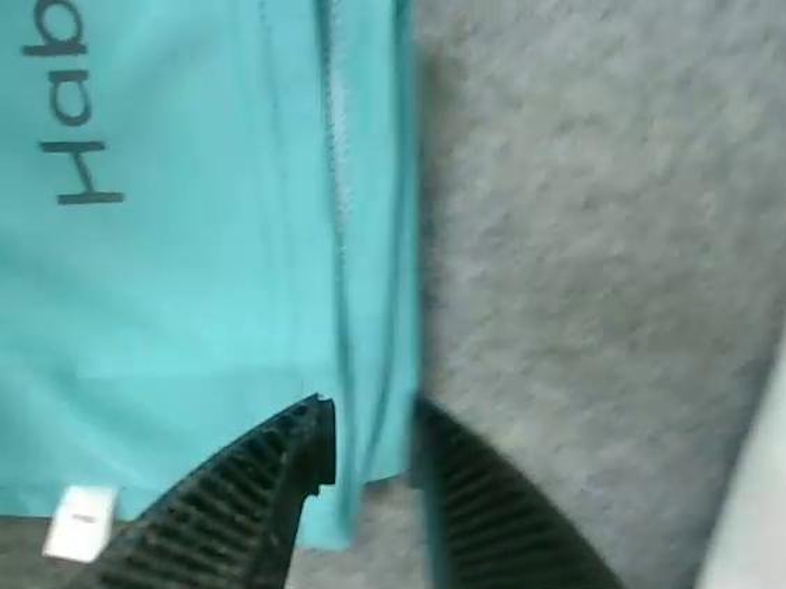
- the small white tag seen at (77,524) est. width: 0.7in
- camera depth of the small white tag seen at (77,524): 7.6in
